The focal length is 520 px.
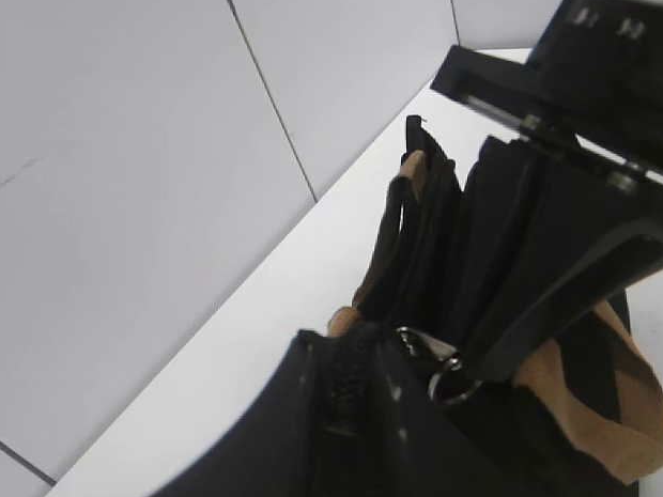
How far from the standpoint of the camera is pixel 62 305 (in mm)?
424

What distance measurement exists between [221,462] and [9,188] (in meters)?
0.362

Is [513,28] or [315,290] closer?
[315,290]

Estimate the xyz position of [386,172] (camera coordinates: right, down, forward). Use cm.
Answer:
(6.2, -8.6, 59.0)

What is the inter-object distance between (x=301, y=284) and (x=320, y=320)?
54 mm

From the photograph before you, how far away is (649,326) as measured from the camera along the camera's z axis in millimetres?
364

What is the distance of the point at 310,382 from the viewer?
0.096 metres

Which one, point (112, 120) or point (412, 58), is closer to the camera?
point (112, 120)

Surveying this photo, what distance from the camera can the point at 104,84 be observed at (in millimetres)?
386

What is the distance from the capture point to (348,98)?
587 millimetres

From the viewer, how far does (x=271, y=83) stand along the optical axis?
0.504 m

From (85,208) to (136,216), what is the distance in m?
0.043

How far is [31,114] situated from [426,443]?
37.4cm

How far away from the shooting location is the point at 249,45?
47.2cm

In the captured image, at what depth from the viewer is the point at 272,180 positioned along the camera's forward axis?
0.542 meters

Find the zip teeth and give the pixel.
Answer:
(415, 339)

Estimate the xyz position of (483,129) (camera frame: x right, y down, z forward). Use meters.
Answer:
(0.168, -0.131, 0.575)

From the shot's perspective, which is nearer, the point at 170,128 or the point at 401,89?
the point at 170,128
